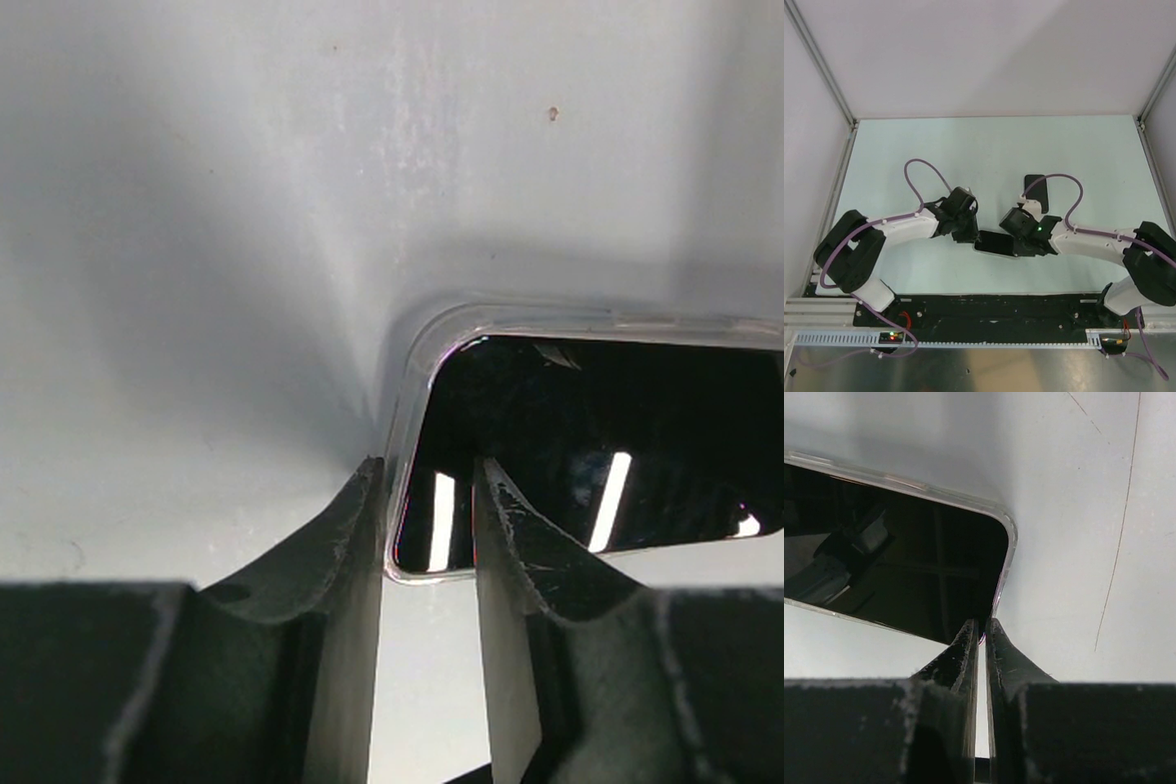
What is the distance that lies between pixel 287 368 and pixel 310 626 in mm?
77

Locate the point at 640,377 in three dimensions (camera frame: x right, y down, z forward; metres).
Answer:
(0.061, -0.004, 0.150)

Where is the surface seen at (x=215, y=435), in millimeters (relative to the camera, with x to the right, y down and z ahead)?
(-37, 9, 134)

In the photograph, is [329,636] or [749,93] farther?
[749,93]

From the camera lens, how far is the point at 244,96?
0.10 m

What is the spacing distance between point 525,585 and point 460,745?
0.19 m

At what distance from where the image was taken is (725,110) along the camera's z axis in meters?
0.14

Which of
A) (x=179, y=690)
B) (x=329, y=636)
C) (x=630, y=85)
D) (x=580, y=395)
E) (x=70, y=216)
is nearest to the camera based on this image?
(x=179, y=690)

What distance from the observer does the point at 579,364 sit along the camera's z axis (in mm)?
142

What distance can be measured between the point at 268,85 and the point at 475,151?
0.133 feet

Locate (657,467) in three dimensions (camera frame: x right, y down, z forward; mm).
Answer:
(73, 21, 170)

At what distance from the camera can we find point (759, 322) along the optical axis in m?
0.17

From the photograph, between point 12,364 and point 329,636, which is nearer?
point 329,636

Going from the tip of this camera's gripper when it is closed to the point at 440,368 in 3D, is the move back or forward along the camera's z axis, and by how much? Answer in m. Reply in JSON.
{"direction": "back", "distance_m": 0.018}

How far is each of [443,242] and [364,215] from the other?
18 millimetres

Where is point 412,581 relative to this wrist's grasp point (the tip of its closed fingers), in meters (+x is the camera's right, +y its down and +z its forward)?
(-0.003, 0.032, 0.013)

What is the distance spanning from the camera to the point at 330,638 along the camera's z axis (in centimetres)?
7.1

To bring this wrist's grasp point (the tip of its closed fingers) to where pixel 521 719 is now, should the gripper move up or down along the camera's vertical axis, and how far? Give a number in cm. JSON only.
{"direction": "down", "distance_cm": 2.2}

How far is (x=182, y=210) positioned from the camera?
11.1 centimetres

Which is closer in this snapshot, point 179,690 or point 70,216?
point 179,690

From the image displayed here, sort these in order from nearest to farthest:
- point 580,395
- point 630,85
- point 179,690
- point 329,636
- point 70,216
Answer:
point 179,690, point 329,636, point 70,216, point 630,85, point 580,395

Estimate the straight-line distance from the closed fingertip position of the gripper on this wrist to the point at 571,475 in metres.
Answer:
0.04

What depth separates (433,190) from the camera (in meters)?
0.12

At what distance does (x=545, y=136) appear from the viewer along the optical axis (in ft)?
0.41

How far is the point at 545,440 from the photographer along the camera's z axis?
0.495 ft

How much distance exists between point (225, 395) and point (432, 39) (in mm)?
77
